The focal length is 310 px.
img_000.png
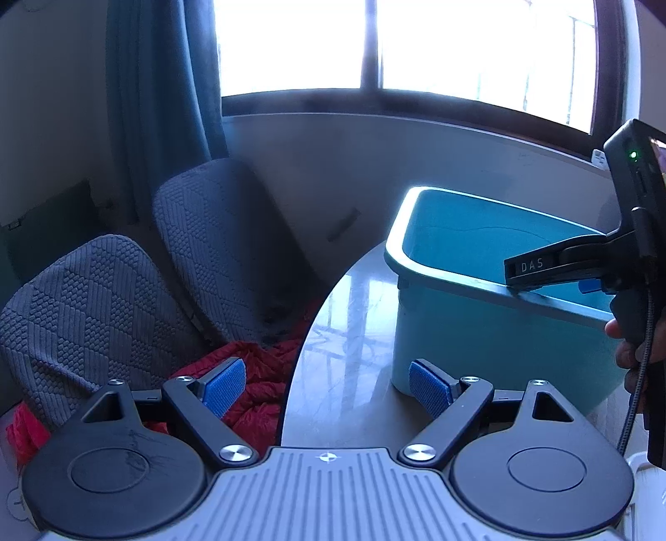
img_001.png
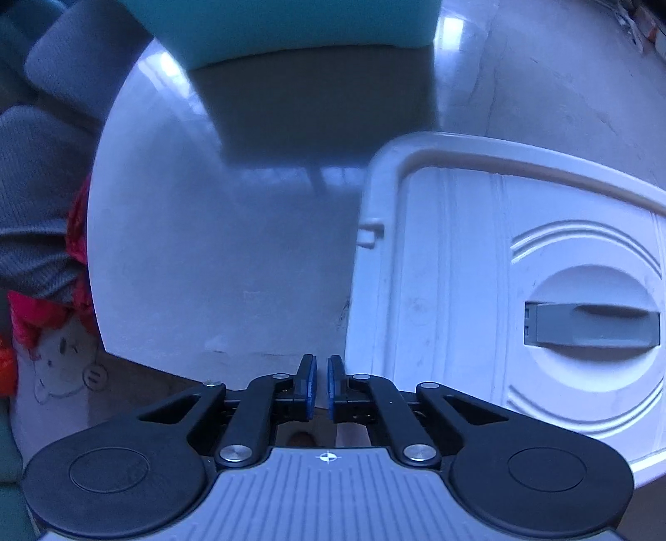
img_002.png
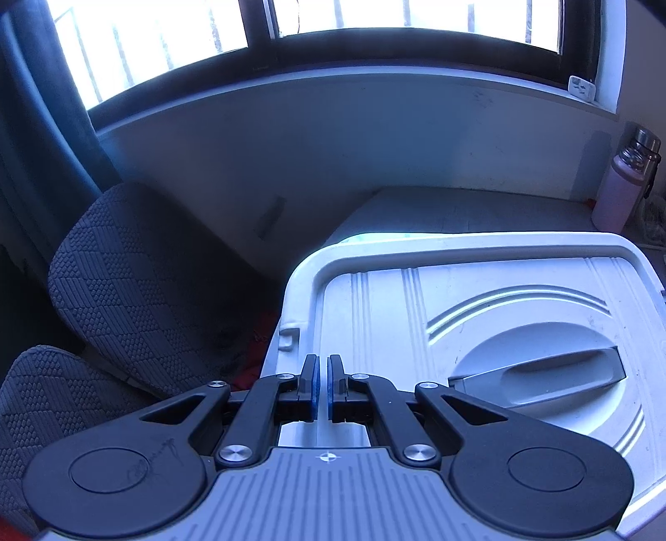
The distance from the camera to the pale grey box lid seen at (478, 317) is 16.9 centimeters.
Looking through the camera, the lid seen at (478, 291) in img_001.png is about 15.6 centimeters away.
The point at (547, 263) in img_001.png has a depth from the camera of 15.5 centimeters.
